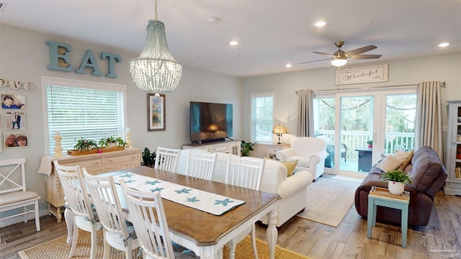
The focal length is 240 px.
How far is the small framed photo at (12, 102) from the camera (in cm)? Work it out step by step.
Edges: (1, 101), (25, 102)
Real size ≈ 34.2 cm
Size in the image = sqrt((25 - 1)^2 + (102 - 101)^2) = 24 px
Depth = focal length * real size / size in the image = 240 * 34.2 / 24 = 342.0 cm
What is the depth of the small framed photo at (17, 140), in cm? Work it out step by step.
Edges: (4, 140), (28, 139)
Real size ≈ 33.8 cm
Size in the image = sqrt((28 - 4)^2 + (140 - 139)^2) = 24 px
Depth = focal length * real size / size in the image = 240 * 33.8 / 24 = 338.0 cm
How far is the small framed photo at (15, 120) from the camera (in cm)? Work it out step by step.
Edges: (4, 120), (25, 120)
Real size ≈ 28.7 cm
Size in the image = 25 - 4 = 21 px
Depth = focal length * real size / size in the image = 240 * 28.7 / 21 = 328.0 cm
